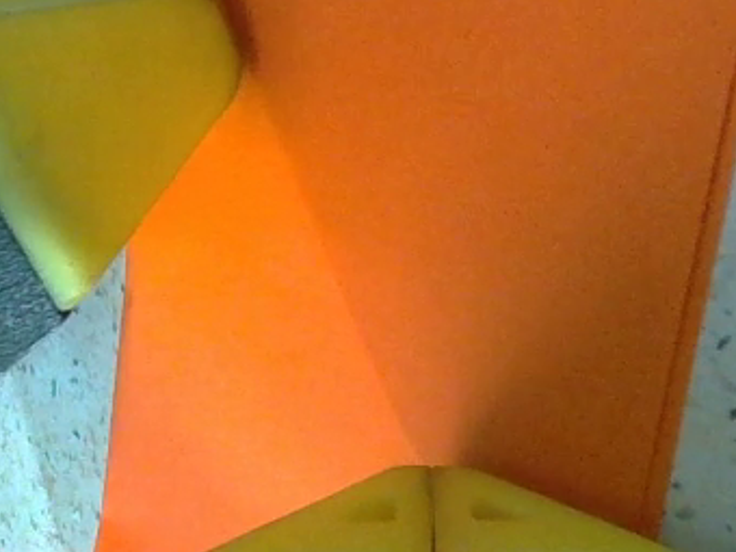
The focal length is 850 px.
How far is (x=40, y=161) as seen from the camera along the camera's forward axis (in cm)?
8.9

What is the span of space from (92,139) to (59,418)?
0.361 feet

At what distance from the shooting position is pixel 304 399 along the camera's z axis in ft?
0.377

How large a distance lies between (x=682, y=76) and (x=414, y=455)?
0.179 ft

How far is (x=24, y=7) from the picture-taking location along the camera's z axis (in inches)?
3.46

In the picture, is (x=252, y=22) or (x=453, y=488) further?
(x=252, y=22)

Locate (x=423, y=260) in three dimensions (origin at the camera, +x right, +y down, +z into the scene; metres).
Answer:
(0.006, -0.002, 0.095)

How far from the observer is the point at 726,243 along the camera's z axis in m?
0.069

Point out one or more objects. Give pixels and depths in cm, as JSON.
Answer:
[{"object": "paper", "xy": [507, 37], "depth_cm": 8.1}]

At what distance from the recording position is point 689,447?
0.245ft

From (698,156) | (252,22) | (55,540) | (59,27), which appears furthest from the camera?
(55,540)

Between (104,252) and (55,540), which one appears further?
(55,540)

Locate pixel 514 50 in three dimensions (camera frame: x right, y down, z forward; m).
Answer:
(0.014, -0.022, 0.081)

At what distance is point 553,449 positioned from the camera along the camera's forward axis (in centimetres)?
8.6

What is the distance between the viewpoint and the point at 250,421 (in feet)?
0.411

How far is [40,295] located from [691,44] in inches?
2.87

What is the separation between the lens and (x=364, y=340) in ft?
0.345

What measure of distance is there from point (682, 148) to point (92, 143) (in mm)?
62
